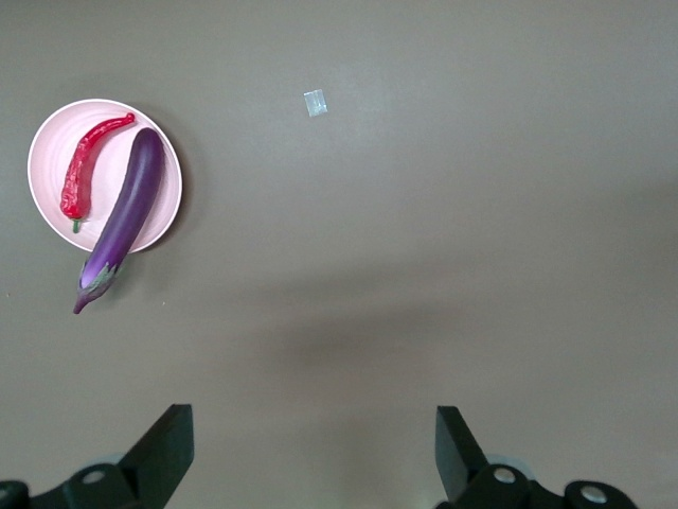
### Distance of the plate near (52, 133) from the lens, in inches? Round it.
21

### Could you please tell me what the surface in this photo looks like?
A plain, smooth grey surface

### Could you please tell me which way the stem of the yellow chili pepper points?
The chili pepper is actually red, and its green stem points toward the bottom of the photo.

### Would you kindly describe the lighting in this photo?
Soft and fairly dim, with faint shadows

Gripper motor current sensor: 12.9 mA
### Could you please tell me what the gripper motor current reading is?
12.9 mA

